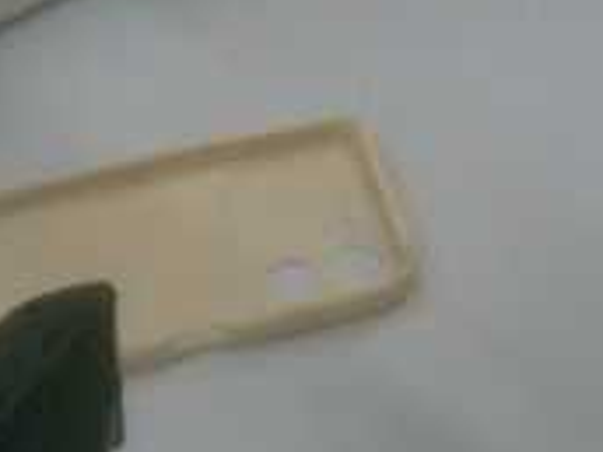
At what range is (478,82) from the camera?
29.3 cm

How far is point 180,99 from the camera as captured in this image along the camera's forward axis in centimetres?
30.7

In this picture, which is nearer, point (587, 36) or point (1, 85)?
point (587, 36)

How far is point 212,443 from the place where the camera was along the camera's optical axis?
20.7 centimetres

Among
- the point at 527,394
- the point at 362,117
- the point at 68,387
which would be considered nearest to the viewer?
the point at 68,387

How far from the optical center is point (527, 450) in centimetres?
19.5

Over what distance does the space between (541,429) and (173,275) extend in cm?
12.3

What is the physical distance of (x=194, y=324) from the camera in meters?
0.234

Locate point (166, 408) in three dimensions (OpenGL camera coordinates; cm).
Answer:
(-3.8, -5.2, -21.7)

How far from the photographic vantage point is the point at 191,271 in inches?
9.77

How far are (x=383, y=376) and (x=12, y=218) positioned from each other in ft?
0.477

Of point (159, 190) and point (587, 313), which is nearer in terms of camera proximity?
point (587, 313)

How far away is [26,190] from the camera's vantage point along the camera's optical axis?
0.273m

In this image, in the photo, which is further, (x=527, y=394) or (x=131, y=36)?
(x=131, y=36)

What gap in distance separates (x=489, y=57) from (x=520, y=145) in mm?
51

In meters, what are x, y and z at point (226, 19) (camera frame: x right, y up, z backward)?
(-0.032, 0.090, -0.341)

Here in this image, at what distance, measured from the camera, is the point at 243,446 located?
20.6cm

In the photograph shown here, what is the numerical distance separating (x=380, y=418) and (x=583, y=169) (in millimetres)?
115

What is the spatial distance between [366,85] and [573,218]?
9.8 cm

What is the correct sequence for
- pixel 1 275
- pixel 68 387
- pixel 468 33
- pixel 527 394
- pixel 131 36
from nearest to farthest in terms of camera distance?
1. pixel 68 387
2. pixel 527 394
3. pixel 1 275
4. pixel 468 33
5. pixel 131 36

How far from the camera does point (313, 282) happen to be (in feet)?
0.786

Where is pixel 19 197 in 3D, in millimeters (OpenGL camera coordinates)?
(-99, 9, -274)
